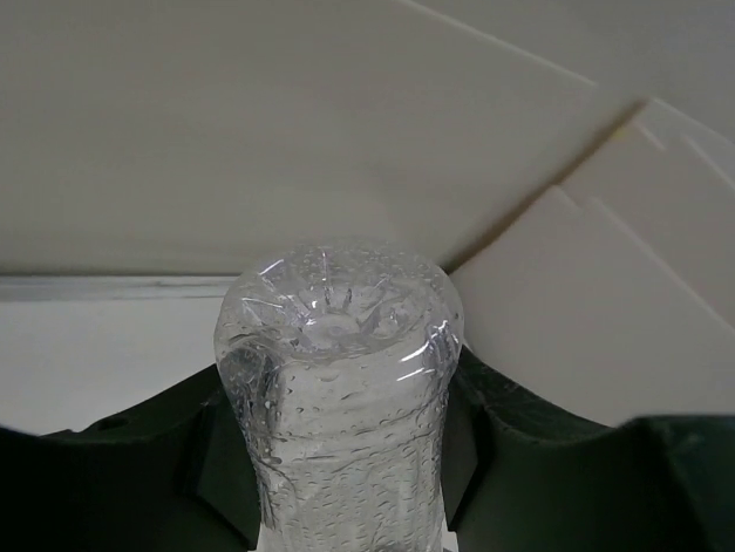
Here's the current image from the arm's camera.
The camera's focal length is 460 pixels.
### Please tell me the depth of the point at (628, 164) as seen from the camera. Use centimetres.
83.4 cm

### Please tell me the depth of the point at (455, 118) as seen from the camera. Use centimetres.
68.1 cm

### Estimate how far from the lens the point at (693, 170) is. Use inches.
30.0 in

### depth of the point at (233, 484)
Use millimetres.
91 mm

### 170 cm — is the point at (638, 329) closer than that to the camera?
Yes

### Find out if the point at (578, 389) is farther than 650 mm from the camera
Yes

